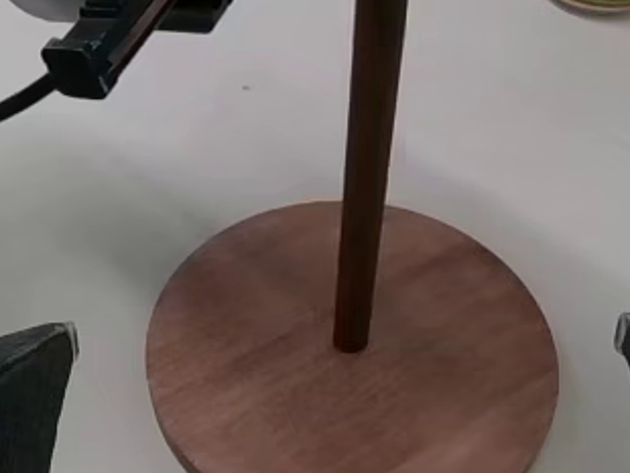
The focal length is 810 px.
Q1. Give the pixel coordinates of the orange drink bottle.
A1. Orange drink bottle not found

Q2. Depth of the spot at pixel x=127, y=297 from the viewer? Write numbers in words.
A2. Thirty centimetres

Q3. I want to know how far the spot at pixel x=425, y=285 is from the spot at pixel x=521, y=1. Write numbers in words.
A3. Twenty-four centimetres

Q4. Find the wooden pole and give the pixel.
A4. x=368, y=153

